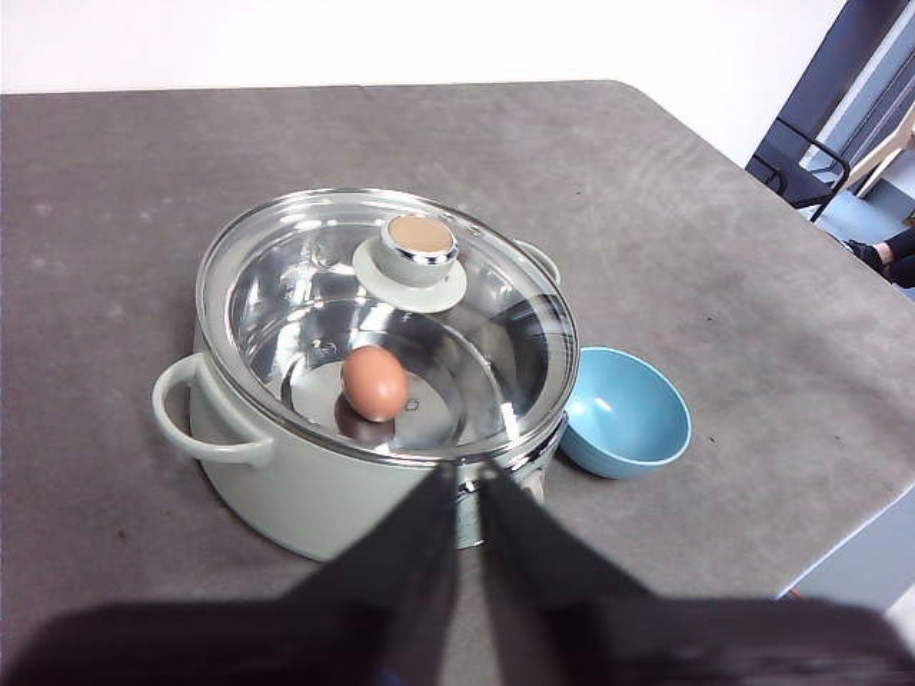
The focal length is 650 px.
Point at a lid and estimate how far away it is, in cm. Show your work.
Position in the image: (283, 300)
Opposite edges: (200, 326), (574, 326)
Size in pixels = 574 − 200 = 374 px
Real size ≈ 23.4 cm
Depth = focal length × real size / size in pixels = 650 × 23.4 / 374 = 40.7 cm
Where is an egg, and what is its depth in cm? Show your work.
Position in the image: (373, 378)
Opposite edges: (375, 346), (375, 420)
Size in pixels = 420 − 346 = 74 px
Real size ≈ 5.0 cm
Depth = focal length × real size / size in pixels = 650 × 5.0 / 74 = 43.9 cm
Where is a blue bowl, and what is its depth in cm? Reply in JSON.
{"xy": [631, 428], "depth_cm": 55.2}
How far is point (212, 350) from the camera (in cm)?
34.3
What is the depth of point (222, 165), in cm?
68.0
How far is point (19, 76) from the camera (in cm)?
66.8
